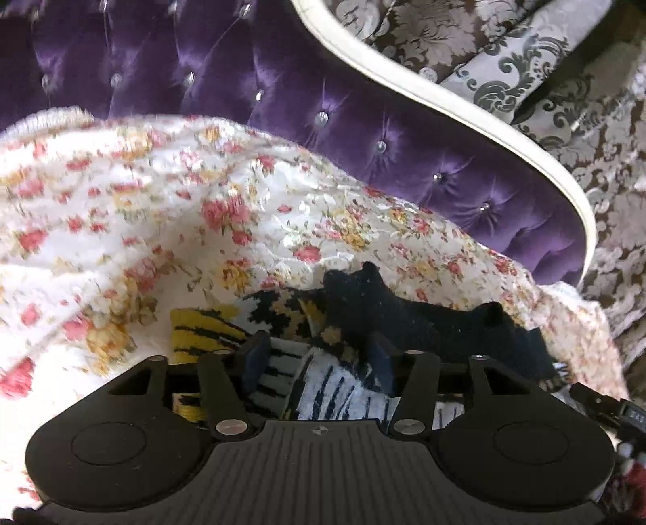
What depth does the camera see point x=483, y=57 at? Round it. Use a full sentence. Point x=483, y=57 sits 12 inches from the camera.
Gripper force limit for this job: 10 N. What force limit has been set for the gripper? The gripper force limit is set to 10 N.
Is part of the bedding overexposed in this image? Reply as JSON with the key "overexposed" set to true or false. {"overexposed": true}
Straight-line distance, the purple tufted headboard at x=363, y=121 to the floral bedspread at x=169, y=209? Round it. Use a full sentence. Measured point to point, the purple tufted headboard at x=363, y=121 and the floral bedspread at x=169, y=209 are 11 inches apart.
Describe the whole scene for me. The camera looks over a black gripper at a bed with a pale floral cover and some dark, yellow and white patterned fabric lying on it. Behind the bed is a purple buttoned headboard with a cream edge. Grey patterned fabric hangs in the upper right.
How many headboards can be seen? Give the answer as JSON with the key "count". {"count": 1}
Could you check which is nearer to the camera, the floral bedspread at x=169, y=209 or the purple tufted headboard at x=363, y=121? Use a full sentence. Of the floral bedspread at x=169, y=209 and the purple tufted headboard at x=363, y=121, the camera is closer to the floral bedspread.
